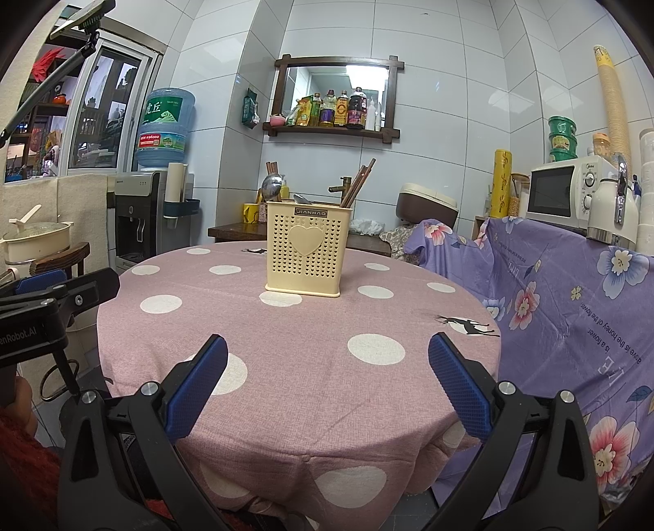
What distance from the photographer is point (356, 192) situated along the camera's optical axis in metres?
0.456

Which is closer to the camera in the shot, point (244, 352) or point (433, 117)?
point (244, 352)

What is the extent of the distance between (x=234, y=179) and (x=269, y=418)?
48.07 inches

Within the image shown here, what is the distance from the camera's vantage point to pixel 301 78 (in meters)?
1.233

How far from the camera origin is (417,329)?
0.347m

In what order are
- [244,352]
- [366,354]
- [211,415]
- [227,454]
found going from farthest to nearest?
1. [366,354]
2. [244,352]
3. [211,415]
4. [227,454]

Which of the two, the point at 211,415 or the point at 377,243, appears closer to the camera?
the point at 211,415

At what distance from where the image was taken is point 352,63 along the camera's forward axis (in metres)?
1.110

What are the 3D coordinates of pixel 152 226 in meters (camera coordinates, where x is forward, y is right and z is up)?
(0.867, -0.739, 0.158)

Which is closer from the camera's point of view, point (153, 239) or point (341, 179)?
point (153, 239)

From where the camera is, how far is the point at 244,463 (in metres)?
0.136

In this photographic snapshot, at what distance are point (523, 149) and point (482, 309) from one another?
3.710 ft

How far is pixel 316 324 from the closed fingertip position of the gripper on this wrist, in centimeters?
21.7

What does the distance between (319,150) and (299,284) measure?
110.7 cm

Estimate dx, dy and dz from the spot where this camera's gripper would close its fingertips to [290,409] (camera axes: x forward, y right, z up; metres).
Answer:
(0.055, -0.033, -0.086)

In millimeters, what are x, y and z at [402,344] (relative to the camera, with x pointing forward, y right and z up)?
(302, 95, -105)

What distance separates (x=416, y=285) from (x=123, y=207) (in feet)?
4.042

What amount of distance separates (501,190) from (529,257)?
49.5 centimetres

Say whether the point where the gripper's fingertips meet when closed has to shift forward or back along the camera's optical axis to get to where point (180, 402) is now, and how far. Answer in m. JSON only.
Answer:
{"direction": "back", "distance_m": 0.065}

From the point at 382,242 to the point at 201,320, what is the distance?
923mm

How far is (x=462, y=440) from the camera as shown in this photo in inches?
7.60

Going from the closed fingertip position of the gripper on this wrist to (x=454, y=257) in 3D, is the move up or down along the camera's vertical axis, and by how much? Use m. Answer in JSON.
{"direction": "up", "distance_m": 0.060}

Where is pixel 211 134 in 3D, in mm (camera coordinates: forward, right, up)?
(999, -555, 621)

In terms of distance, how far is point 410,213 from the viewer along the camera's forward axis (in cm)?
109.8

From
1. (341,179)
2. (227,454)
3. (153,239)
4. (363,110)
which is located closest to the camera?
(227,454)

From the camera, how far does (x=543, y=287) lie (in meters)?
0.517

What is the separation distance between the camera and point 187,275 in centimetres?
45.5
